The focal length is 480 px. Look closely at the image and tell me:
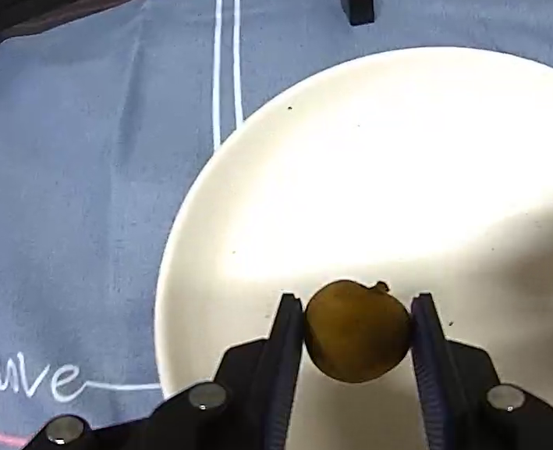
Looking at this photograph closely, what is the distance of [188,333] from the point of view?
0.183 meters

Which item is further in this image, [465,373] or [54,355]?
[54,355]

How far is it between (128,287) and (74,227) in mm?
49

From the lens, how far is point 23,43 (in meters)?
0.326

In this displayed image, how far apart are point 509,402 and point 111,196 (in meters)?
0.220

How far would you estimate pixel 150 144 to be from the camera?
0.845ft

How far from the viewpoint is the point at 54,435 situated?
0.072 m

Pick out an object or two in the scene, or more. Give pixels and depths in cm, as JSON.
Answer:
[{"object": "small brownish-green fruit", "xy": [357, 331], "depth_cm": 11.2}, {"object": "blue-clothed desk", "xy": [41, 173], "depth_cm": 26.2}]

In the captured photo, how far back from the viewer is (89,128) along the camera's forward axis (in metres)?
0.270

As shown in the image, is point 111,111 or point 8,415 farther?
point 111,111

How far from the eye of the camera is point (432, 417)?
0.085 meters

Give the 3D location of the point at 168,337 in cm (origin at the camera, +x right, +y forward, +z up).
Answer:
(-4.2, 17.6, -4.3)

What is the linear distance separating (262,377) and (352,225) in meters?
0.134

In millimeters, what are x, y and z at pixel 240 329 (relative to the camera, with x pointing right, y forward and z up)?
(-16, 196, -43)

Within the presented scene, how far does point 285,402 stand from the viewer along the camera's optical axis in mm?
91

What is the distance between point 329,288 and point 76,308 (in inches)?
6.09

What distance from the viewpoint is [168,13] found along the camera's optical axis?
0.312m

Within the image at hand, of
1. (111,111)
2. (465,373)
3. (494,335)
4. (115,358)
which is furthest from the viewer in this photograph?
(111,111)
